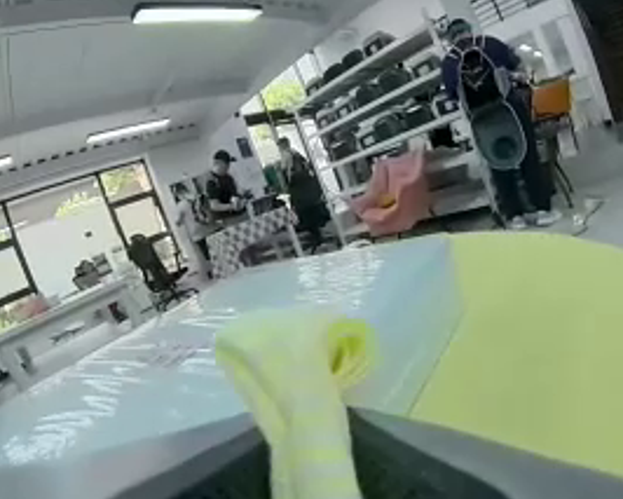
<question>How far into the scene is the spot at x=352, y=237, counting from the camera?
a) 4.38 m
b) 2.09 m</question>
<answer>a</answer>
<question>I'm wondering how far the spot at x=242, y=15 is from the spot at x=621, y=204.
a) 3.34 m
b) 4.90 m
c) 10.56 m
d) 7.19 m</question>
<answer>a</answer>
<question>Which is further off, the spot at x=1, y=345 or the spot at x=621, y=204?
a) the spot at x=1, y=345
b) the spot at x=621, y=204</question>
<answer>b</answer>
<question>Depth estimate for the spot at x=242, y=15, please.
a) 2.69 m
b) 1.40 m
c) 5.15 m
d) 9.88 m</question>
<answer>a</answer>
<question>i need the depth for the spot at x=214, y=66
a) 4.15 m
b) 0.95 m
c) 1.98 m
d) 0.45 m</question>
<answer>a</answer>
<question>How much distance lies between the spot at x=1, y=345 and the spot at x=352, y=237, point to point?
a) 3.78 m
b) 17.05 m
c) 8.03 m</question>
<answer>a</answer>
